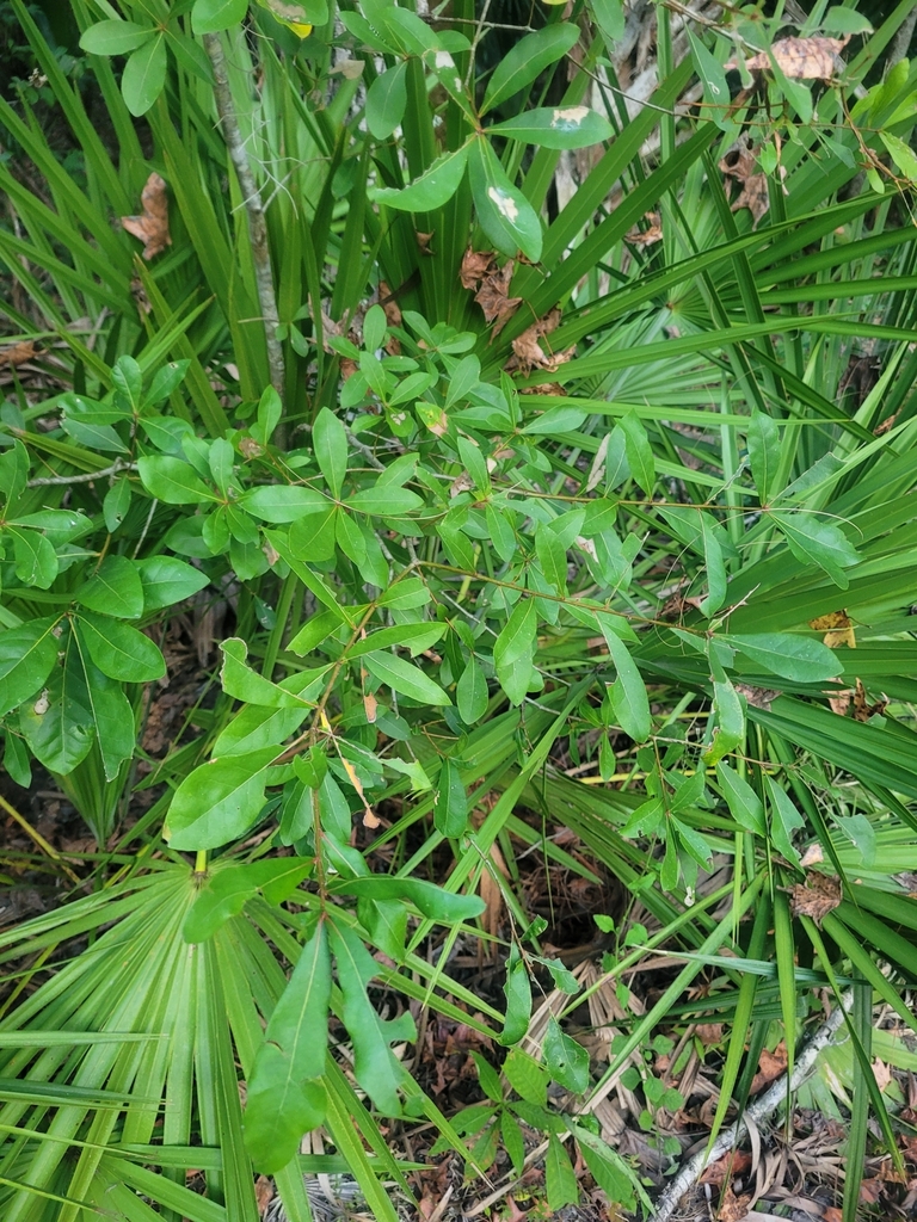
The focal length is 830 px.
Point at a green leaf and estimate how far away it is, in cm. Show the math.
Pixel: (291, 1063)
Edge pixels: (266, 1173), (322, 921)
Apparent size = √((322 − 266)² + (1173 − 921)²) = 258 px
Physical size ≈ 10.5 cm
Depth = focal length × physical size / apparent size = 830 × 10.5 / 258 = 33.8 cm
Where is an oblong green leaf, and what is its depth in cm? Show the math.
Pixel: (503, 205)
Edge pixels: (472, 146), (531, 261)
Apparent size = √((531 − 472)² + (261 − 146)²) = 129 px
Physical size ≈ 7.5 cm
Depth = focal length × physical size / apparent size = 830 × 7.5 / 129 = 48.3 cm
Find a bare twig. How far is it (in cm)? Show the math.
Pixel: (250, 208)
Edge pixels: (213, 35), (282, 396)
Apparent size = √((282 − 213)² + (396 − 35)²) = 368 px
Physical size ≈ 30.5 cm
Depth = focal length × physical size / apparent size = 830 × 30.5 / 368 = 68.8 cm
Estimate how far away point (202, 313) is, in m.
0.86
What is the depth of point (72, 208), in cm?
75.8
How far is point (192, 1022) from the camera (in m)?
0.72
